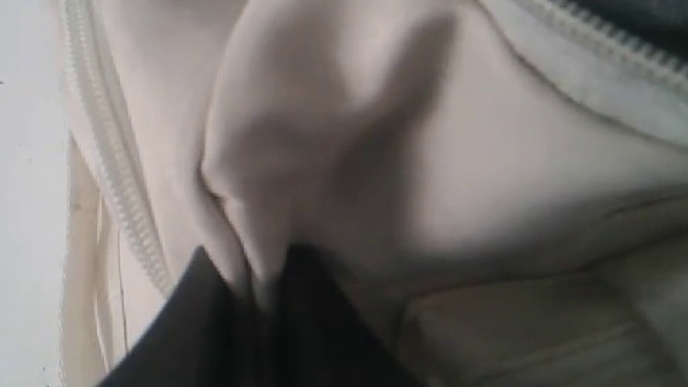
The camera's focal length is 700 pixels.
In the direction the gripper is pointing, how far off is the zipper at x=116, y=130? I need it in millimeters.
Around 19 mm forward.

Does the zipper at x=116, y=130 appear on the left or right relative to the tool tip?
Left, no doubt.

